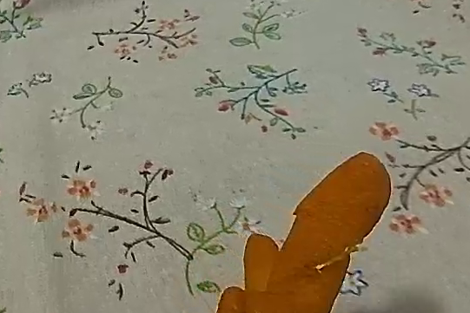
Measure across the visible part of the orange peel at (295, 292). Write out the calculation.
Real size ≈ 2.1 cm
Opposite edges: (243, 269), (332, 308)
Size in pixels = √((332 - 243)² + (308 - 269)²) = 97 px
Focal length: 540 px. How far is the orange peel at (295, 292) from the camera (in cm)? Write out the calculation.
Depth = focal length · real size / size in pixels = 540 · 2.1 / 97 = 11.7 cm
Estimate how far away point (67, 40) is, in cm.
24.6
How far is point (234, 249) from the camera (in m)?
0.171
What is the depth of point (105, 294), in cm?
15.9
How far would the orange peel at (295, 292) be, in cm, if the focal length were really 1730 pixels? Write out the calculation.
Depth = focal length · real size / size in pixels = 1730 · 2.1 / 97 = 37.5 cm
